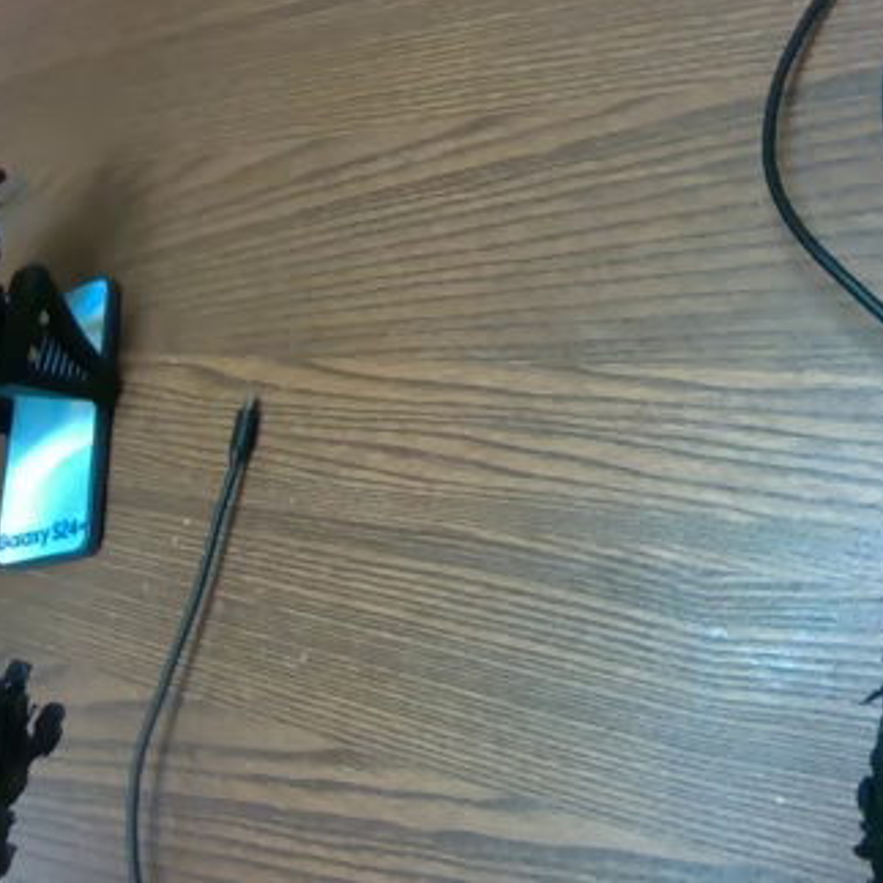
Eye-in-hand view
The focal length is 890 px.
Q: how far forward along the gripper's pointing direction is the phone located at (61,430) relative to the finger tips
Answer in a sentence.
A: For the fingertips to be even with the phone located at (61,430), the arm must advance 350 millimetres.
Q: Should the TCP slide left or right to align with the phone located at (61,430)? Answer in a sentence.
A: Horizontally, the phone located at (61,430) is offset from the gripper to the left.
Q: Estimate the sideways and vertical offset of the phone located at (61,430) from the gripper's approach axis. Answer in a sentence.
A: Move the gripper 215 millimetres to the left and 148 millimetres down.
